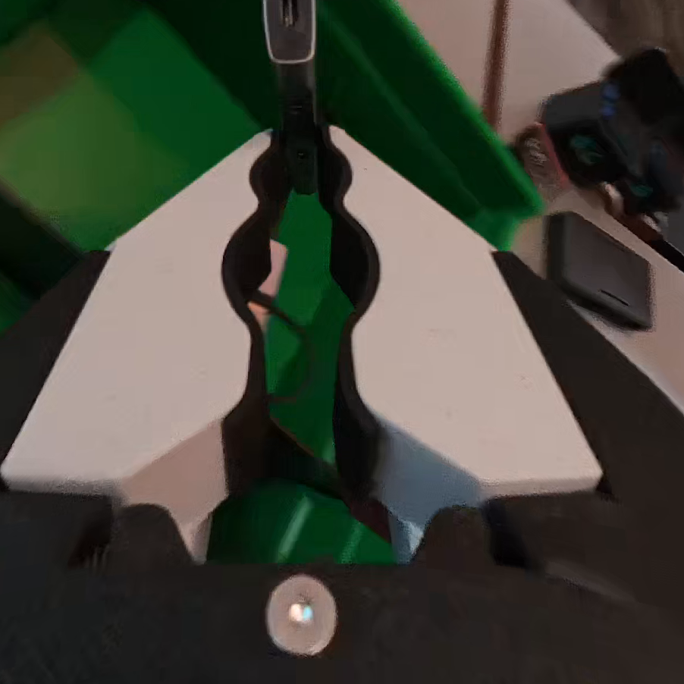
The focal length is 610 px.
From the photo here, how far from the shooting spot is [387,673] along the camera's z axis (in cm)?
5.5

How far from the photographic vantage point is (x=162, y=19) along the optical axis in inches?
9.84

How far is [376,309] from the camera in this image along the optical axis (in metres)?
0.09

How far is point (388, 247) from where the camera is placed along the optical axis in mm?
95

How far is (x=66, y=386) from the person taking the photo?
0.07 metres

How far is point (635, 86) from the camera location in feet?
1.49

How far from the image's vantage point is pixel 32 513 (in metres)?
0.07
